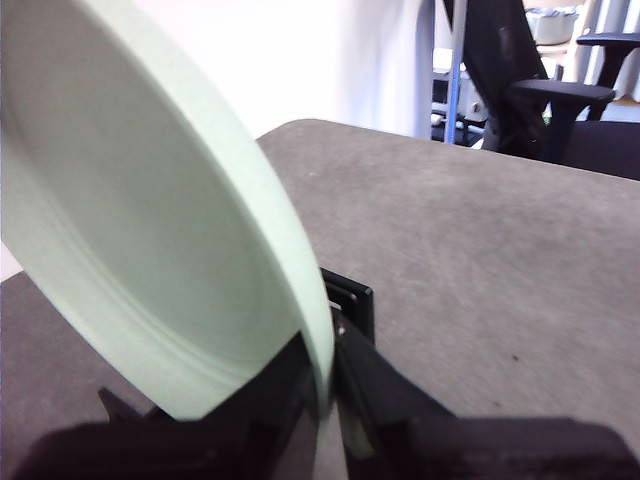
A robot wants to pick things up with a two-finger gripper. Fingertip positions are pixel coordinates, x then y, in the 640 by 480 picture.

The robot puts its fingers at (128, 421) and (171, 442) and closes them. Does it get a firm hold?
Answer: No

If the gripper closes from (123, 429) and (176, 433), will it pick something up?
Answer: No

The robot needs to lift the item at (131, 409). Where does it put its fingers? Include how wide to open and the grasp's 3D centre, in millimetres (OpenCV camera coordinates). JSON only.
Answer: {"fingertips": [[115, 444], [146, 407]], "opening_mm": 31, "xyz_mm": [-139, 131, 324]}

